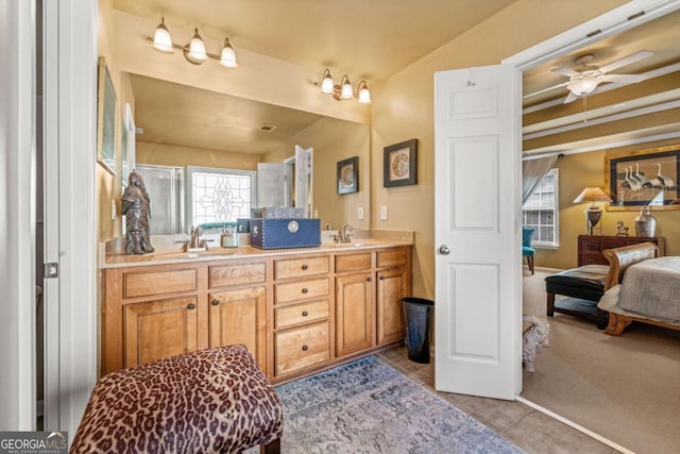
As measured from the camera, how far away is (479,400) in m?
1.79

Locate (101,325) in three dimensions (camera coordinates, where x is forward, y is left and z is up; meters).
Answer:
(1.37, 1.11, -0.46)

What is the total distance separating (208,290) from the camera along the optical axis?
1.64 m

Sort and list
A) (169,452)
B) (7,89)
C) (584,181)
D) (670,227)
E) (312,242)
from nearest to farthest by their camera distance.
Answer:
(7,89), (169,452), (312,242), (670,227), (584,181)

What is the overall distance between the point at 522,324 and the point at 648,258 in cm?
264

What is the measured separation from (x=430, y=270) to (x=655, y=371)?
1663mm

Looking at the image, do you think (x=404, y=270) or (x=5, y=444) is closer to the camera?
(x=5, y=444)

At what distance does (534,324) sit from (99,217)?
8.71 ft

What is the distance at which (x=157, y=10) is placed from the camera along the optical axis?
184cm

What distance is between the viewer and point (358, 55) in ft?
7.88

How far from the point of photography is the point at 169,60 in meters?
1.98

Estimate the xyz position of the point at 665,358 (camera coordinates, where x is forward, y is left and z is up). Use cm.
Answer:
(227, -251, -102)

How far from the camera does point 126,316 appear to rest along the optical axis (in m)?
1.43

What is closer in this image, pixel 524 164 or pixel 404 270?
pixel 404 270

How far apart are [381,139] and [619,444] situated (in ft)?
8.31

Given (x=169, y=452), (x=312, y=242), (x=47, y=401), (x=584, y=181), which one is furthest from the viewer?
(x=584, y=181)

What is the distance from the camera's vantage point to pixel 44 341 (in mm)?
1159

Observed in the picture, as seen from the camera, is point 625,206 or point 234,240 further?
point 625,206

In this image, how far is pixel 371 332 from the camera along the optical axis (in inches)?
91.2

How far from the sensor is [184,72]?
2.03 meters

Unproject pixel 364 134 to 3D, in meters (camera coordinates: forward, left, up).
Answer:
(2.94, -0.25, 0.92)

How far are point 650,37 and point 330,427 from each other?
151 inches

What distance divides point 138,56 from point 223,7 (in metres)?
0.63
